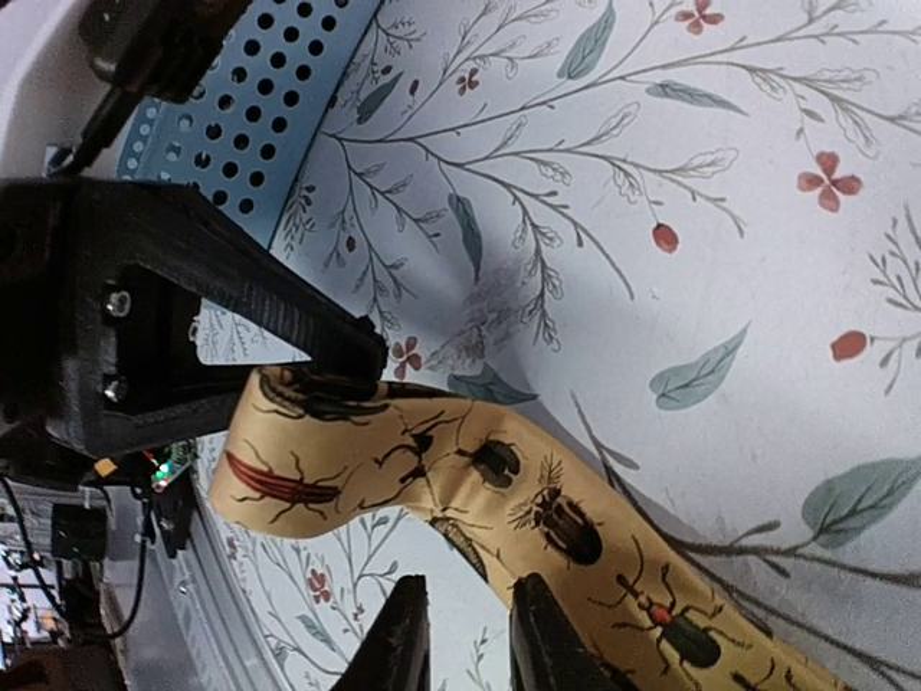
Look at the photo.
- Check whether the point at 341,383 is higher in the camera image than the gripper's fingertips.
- Yes.
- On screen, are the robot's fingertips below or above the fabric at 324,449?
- The robot's fingertips appear below the fabric at 324,449 in the photo.
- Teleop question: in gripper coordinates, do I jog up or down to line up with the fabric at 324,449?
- The gripper should go up.
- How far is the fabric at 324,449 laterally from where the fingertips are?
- Approximately 2.8 cm to the left.
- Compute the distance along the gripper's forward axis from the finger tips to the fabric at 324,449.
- I'd say 1.2 cm.
